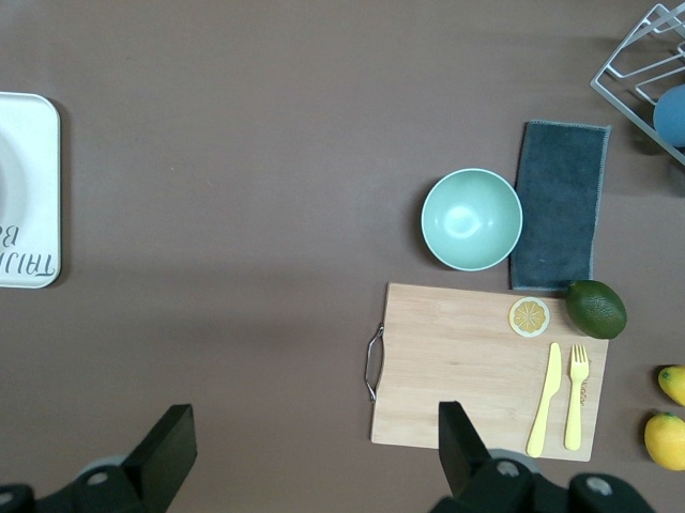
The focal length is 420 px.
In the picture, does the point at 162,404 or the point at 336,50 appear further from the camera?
the point at 162,404

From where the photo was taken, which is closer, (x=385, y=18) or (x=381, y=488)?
(x=385, y=18)

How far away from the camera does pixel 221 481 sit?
608mm

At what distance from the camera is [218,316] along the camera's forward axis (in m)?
0.589

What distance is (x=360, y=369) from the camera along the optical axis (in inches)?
23.51

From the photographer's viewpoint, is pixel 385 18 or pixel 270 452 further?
pixel 270 452

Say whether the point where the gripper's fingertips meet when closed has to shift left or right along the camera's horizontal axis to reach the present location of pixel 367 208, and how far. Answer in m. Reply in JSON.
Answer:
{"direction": "right", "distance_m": 0.043}

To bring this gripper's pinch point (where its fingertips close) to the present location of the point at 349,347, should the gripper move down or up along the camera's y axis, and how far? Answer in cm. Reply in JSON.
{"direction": "down", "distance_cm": 6.9}

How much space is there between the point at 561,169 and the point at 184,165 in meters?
0.524

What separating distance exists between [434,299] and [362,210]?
0.529 ft

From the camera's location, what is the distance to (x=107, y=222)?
1.890 ft

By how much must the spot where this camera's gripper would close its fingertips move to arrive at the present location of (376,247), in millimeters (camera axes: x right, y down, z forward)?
(55, -75, 421)

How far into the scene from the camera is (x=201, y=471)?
60.7cm

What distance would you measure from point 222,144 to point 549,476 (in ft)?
2.220

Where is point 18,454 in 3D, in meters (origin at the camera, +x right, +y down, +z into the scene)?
(-0.477, 0.288, 0.601)

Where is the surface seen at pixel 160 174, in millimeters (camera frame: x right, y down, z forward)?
(-256, -116, 572)

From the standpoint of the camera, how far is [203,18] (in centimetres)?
55.6

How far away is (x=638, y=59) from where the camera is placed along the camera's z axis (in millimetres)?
567

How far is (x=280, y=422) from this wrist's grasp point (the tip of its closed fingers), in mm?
482

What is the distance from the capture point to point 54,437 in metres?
0.600

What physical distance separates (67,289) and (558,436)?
0.737 metres

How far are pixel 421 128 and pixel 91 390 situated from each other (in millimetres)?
602

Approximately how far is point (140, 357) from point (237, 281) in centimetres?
17.9

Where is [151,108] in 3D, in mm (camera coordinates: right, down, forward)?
(-265, -206, 564)

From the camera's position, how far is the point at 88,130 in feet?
1.855
